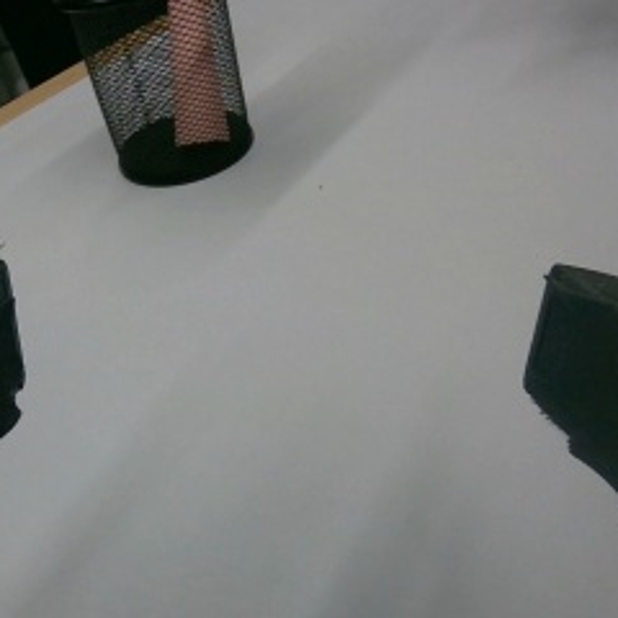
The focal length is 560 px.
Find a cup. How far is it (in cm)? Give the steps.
Pixel: (173, 88)
Opposite edges: (97, 96), (238, 69)
Size in the image = √((238 − 97)² + (96 − 69)²) = 144 px
Real size ≈ 7.6 cm
Distance from the camera = focal length × real size ÷ size in the image = 560 × 7.6 ÷ 144 = 29.6 cm
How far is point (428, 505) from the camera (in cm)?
14.9
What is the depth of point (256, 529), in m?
0.15
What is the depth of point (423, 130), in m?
0.30
